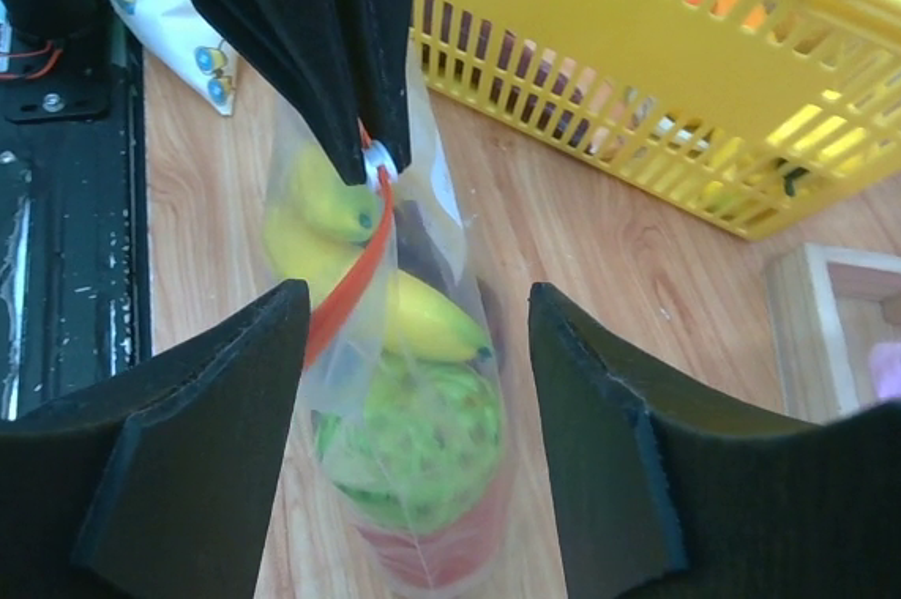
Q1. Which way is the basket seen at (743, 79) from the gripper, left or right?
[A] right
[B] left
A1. A

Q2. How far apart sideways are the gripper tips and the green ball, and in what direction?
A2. 4 mm left.

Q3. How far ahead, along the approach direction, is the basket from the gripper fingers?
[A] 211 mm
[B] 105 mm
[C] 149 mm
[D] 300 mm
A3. A

